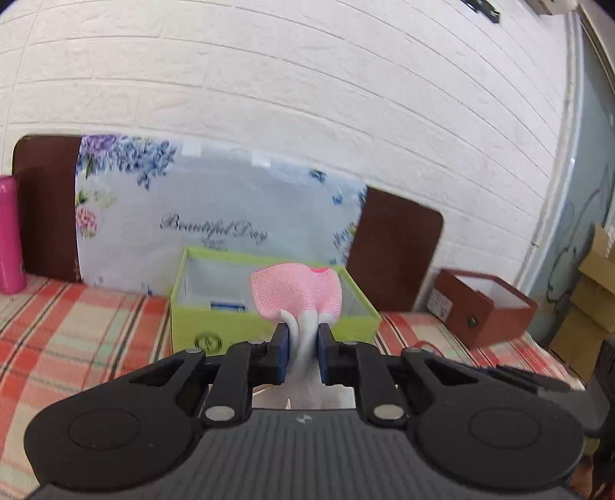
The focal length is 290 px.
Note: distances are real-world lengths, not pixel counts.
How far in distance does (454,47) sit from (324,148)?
1.275 feet

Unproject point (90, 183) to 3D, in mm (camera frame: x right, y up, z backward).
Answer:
(-325, 118, -337)

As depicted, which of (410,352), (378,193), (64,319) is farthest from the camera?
(378,193)

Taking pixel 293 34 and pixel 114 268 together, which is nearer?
pixel 293 34

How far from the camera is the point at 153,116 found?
0.352 m

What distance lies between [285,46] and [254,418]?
0.478 m

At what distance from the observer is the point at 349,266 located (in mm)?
529

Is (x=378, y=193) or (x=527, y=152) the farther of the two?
(x=527, y=152)

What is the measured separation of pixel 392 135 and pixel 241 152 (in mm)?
270

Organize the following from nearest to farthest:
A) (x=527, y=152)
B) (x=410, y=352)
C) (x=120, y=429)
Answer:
(x=120, y=429) → (x=410, y=352) → (x=527, y=152)

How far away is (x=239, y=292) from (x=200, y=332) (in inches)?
6.58

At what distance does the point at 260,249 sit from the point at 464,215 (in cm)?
47.6

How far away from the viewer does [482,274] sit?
2.296 ft

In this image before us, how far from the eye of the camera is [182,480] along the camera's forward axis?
0.038m

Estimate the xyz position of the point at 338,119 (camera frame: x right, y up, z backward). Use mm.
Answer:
(58, 235, -433)

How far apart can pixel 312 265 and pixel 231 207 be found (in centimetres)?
17.4

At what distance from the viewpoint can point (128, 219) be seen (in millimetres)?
381

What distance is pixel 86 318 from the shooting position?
0.325m

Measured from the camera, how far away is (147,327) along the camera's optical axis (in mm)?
360

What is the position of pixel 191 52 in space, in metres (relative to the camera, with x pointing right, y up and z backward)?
(-0.170, 0.315, -0.324)

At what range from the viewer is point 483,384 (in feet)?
0.211

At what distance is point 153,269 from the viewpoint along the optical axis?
16.87 inches

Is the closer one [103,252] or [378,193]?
[103,252]
